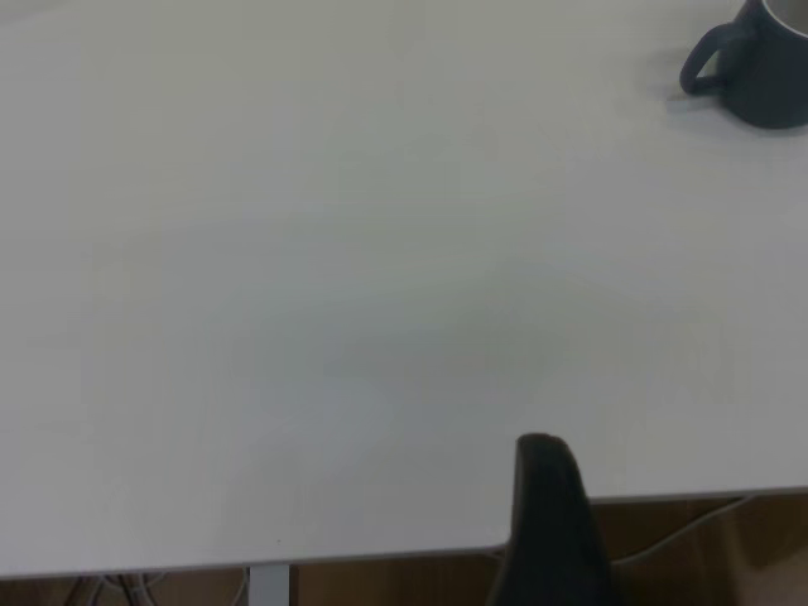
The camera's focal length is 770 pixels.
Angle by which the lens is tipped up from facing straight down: 25 deg
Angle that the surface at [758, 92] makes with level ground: 87 deg
